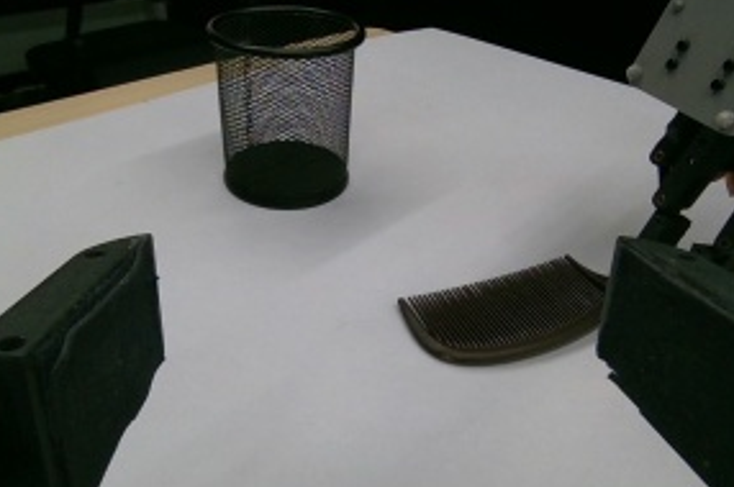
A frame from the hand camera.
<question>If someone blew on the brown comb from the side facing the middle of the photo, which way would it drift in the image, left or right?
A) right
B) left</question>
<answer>A) right</answer>
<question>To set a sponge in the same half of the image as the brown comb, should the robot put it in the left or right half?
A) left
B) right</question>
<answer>B) right</answer>
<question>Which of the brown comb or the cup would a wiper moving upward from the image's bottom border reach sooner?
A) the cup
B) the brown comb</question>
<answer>B) the brown comb</answer>
